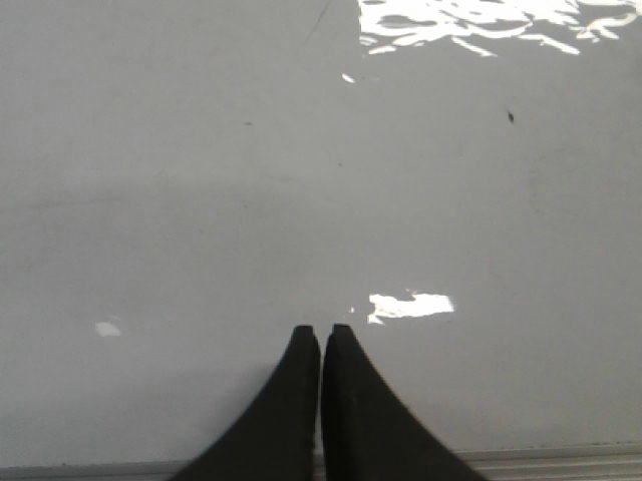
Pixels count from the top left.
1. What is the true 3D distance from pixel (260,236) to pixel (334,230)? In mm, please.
23 millimetres
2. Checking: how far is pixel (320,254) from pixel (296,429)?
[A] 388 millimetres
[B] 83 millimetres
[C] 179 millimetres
B
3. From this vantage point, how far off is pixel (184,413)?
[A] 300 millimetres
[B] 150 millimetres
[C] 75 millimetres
B
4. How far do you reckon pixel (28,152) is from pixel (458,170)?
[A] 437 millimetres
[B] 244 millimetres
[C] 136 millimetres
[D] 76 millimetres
C
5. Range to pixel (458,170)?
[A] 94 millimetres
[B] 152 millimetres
B
